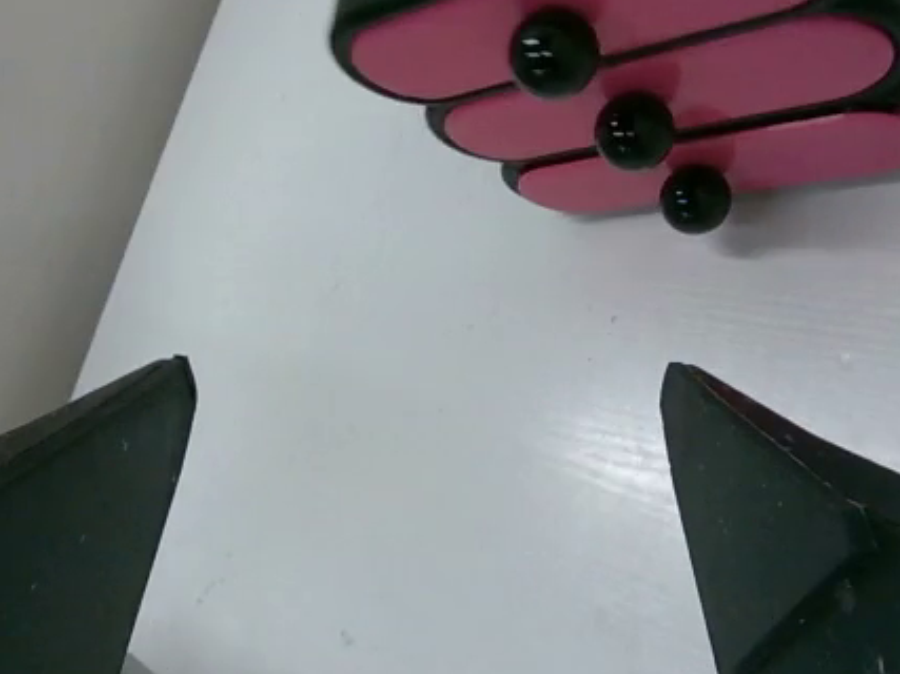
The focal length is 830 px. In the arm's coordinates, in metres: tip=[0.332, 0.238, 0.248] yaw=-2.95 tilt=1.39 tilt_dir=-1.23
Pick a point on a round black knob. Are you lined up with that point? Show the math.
Round black knob: pixel (555, 49)
Spot straight below the gripper: (828, 537)
Error right in the image ≈ -0.005 m
Error up in the image ≈ 0.124 m
Image right, in the arm's axes = (cos(yaw), sin(yaw)) = (cos(-2.95), sin(-2.95)) = (-0.982, -0.190)
Image up, in the arm's axes = (-sin(yaw), cos(yaw)) = (0.190, -0.982)
Move = error right · image right + error up · image up = -0.005 · (-0.982, -0.190) + 0.124 · (0.190, -0.982) = (0.028, -0.121) m
New position = tip + move = (0.332, 0.238) + (0.028, -0.121) = (0.360, 0.117) m
Length of the move = √(0.028² + (-0.121)²) = 0.124 m
Lined up (within 0.02 m)? 0.124 ≥ 0.02, so no
